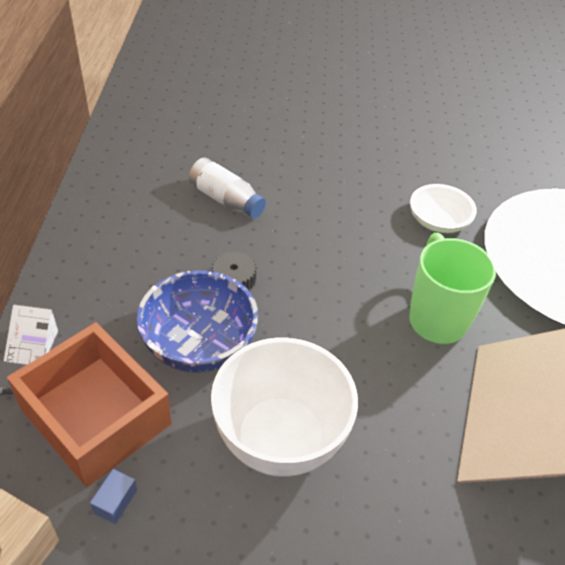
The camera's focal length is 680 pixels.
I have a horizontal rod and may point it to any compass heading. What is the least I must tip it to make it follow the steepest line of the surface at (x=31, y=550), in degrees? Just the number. 90
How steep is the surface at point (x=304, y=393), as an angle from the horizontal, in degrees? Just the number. 59
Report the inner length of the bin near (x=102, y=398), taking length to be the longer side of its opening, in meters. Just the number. 0.104
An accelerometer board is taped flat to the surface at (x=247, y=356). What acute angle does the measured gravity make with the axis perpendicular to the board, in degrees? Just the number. 84
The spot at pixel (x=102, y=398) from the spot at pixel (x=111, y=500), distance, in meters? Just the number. 0.124
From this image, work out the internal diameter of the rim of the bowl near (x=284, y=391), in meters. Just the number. 0.130
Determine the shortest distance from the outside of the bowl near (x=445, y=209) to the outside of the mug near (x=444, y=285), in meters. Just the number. 0.070
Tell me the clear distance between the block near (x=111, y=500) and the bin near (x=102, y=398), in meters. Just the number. 0.012
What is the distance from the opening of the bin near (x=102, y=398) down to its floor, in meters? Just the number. 0.048
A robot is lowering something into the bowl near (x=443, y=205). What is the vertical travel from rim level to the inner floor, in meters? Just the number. 0.023
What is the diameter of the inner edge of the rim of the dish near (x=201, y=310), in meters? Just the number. 0.123
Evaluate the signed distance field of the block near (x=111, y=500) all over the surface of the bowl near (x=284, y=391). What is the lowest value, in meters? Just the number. 0.089
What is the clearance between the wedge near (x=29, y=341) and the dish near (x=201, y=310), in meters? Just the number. 0.096
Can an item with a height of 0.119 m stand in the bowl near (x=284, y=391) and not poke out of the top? no
